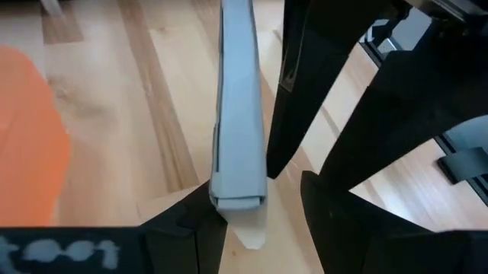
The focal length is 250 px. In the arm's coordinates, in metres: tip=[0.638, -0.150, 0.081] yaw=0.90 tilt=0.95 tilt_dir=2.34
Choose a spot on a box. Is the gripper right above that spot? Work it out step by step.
Box: pixel (239, 114)
Going straight down, the gripper lands at: (241, 226)
Gap right in the image ≈ -0.020 m
Gap up in the image ≈ 0.001 m
Image right, in the arm's axes = (cos(yaw), sin(yaw)) = (cos(0.90), sin(0.90)) = (0.622, 0.783)
Image up, in the arm's axes = (-sin(yaw), cos(yaw)) = (-0.783, 0.622)
Move = gap right * image right + gap up * image up = -0.020 * (0.622, 0.783) + 0.001 * (-0.783, 0.622) = (-0.013, -0.015) m
New position = tip + move = (0.638, -0.150) + (-0.013, -0.015) = (0.625, -0.165) m
Distance to move = sqrt((-0.013)^2 + (-0.015)^2) = 0.01985 m
Lined up (within 0.02 m)? 0.01985 < 0.02, so yes
